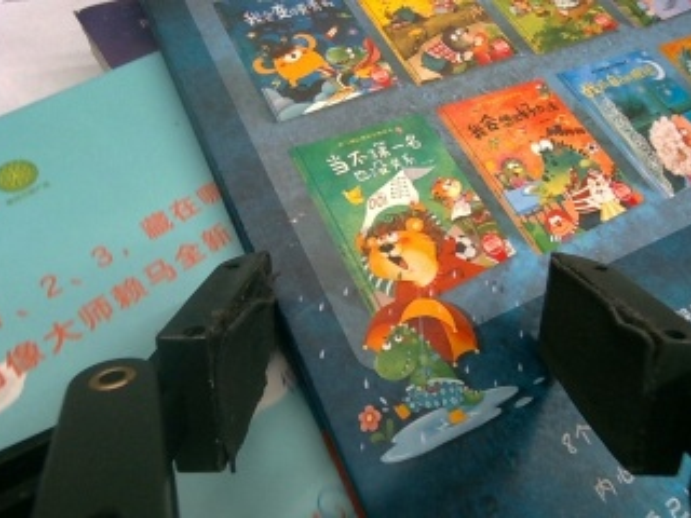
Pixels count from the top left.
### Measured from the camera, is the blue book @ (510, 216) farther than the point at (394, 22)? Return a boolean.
false

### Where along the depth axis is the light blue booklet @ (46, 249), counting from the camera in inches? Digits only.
4.4

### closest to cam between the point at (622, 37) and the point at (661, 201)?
point at (661, 201)

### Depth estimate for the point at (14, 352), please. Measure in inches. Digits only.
4.0

